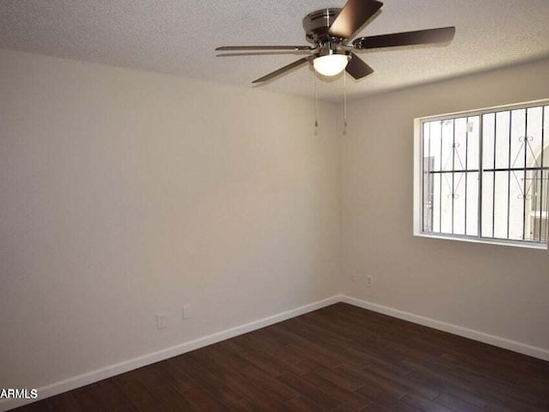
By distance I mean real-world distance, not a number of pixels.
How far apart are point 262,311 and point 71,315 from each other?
1.84 metres

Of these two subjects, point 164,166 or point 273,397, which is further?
point 164,166

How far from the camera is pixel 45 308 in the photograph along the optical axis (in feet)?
8.78

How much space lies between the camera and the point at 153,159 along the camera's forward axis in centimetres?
314

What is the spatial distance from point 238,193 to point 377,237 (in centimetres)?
174

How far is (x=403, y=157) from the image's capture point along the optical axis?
3.98 metres

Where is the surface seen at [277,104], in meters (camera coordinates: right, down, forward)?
(0.03, -1.09, 3.96)

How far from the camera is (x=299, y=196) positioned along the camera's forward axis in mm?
4223

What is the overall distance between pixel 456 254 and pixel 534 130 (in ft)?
4.24

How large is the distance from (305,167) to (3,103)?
9.26 ft

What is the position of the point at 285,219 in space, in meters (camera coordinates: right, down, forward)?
(0.12, 0.15, 4.10)

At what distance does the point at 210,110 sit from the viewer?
3.46m

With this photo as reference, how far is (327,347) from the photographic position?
11.2ft

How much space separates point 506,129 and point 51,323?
411 centimetres

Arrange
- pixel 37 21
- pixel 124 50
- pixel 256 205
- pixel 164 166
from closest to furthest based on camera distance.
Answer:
pixel 37 21
pixel 124 50
pixel 164 166
pixel 256 205

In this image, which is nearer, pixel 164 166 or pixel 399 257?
pixel 164 166

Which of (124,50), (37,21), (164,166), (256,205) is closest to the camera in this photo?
(37,21)

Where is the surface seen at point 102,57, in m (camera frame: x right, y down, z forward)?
(-1.26, -1.09, 2.71)

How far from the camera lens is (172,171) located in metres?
3.24

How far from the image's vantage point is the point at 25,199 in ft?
8.50

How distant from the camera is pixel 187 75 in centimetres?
324

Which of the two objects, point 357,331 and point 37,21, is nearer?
point 37,21

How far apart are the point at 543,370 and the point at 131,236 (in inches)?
137
